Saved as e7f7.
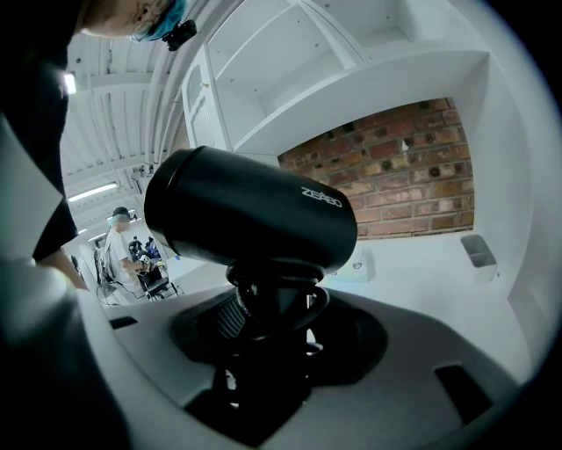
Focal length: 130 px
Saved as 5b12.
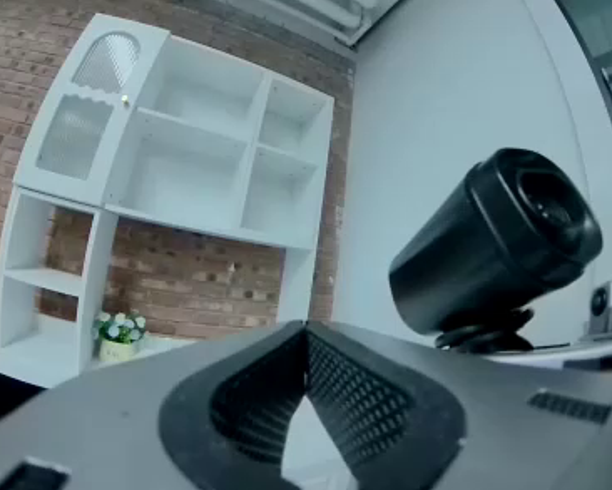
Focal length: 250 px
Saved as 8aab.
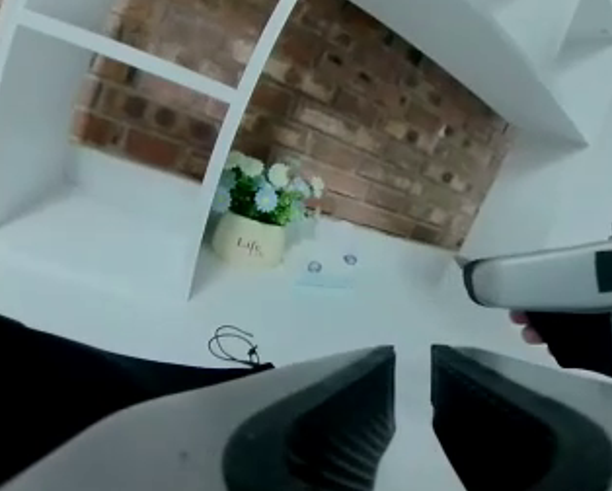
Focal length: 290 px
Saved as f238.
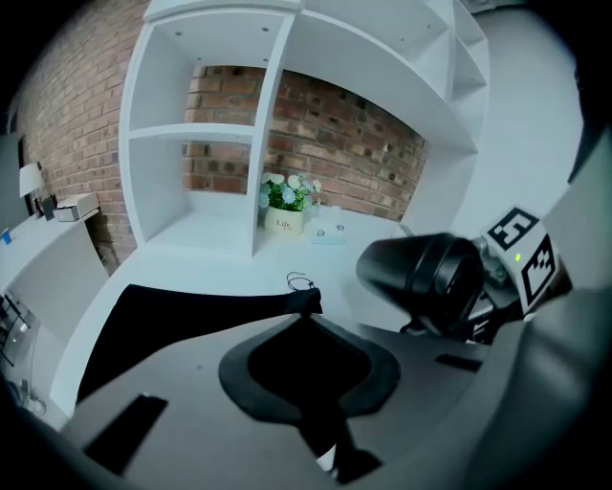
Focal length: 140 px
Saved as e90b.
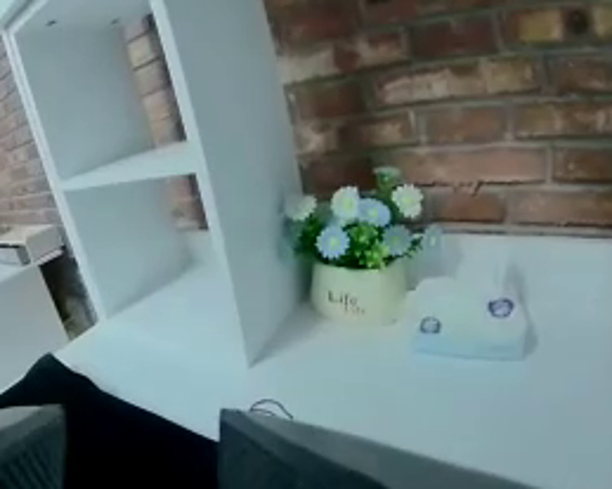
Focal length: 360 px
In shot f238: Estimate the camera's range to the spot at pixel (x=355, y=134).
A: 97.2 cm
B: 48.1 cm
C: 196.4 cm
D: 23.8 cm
B
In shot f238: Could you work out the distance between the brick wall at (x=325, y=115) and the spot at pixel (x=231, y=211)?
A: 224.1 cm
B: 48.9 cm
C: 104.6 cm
B
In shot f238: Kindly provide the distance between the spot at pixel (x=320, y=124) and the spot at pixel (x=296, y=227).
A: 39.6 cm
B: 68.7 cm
A
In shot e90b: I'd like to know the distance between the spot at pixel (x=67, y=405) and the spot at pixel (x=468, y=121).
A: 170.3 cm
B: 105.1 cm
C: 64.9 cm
C
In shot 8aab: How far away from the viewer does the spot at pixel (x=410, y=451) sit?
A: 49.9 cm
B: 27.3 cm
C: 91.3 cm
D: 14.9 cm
B
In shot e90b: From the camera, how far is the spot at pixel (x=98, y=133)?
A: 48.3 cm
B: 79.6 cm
A
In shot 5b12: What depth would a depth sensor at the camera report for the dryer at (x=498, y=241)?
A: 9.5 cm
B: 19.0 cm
A
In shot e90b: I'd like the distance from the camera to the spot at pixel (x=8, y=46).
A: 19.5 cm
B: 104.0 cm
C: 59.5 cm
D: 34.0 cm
D
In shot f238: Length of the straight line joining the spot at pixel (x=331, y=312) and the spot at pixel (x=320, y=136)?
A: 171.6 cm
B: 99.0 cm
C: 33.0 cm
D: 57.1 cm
D
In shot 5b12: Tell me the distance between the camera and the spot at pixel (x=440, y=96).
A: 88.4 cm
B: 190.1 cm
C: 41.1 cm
A
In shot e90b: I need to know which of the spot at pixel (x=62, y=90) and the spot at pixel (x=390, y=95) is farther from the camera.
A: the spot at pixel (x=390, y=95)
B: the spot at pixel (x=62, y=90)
A
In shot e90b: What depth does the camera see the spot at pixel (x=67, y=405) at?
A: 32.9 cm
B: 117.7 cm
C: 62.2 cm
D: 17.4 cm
A
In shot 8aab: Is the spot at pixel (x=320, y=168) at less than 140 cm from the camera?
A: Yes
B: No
A
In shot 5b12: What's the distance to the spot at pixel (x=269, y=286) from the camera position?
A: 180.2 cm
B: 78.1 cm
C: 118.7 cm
C
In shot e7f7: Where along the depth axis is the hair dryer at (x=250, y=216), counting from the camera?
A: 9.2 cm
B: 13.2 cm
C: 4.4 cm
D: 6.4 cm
D
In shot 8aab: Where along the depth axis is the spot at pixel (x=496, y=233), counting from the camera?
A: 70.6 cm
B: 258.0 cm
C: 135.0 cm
A
